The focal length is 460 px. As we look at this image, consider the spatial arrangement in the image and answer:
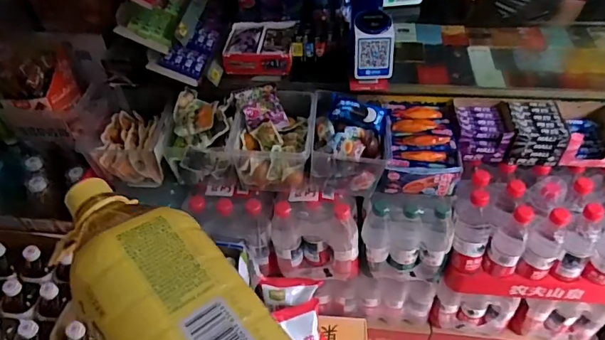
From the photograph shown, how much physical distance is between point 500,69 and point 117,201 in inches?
41.97

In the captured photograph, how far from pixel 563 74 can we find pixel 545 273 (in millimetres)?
477

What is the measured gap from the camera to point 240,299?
25.7 centimetres

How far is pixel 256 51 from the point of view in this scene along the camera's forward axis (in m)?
0.976

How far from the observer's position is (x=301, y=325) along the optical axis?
991mm

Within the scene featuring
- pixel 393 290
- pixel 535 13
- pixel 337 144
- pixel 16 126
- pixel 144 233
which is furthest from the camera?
pixel 535 13

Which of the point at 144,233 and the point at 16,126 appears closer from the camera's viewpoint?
the point at 144,233

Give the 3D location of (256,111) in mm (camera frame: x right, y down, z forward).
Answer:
(-94, -120, 941)

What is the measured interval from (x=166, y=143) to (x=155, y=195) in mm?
136

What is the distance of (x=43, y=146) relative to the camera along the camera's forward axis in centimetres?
101.6

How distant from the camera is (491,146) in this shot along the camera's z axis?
924mm

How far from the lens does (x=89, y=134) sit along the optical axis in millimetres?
1004

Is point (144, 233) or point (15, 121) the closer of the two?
point (144, 233)

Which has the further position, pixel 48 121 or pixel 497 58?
pixel 497 58

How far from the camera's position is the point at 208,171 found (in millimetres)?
950

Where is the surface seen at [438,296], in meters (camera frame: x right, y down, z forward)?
(0.330, 0.306, 1.111)

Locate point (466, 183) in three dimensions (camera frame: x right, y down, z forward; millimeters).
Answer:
(347, 29, 970)

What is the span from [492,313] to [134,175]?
0.895 meters

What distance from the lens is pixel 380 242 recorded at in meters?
0.957

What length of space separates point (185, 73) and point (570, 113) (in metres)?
0.815

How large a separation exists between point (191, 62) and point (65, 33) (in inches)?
10.53

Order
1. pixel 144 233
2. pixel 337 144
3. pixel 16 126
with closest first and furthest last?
pixel 144 233
pixel 337 144
pixel 16 126

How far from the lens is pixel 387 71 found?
94.2 cm
